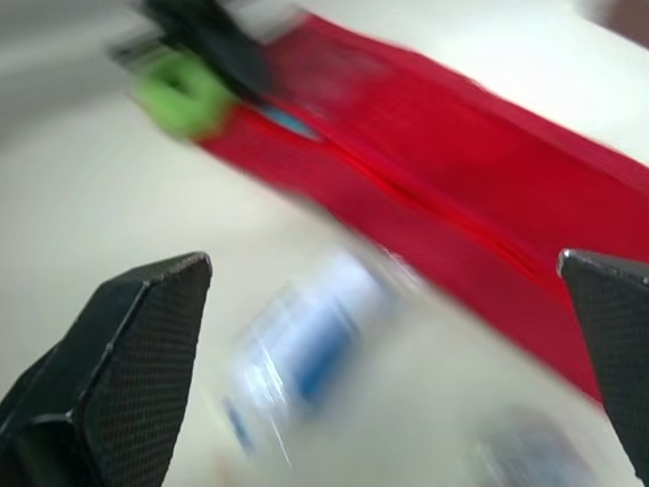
the spot at pixel (315, 197) range from camera ... 12 inches
the spot at pixel (506, 264) / the spot at pixel (258, 99) distance ... 8 inches
excess range of the spot at pixel (335, 66) relative to the spot at pixel (588, 310) ... 12 inches
distance from camera to the spot at pixel (319, 389) ... 9 inches
distance camera to the spot at pixel (268, 81) ... 14 inches
the spot at pixel (258, 99) camera range ... 14 inches
viewer distance to the spot at pixel (506, 264) ... 11 inches
the spot at pixel (319, 389) ↔ the spot at pixel (315, 197) distance ... 5 inches
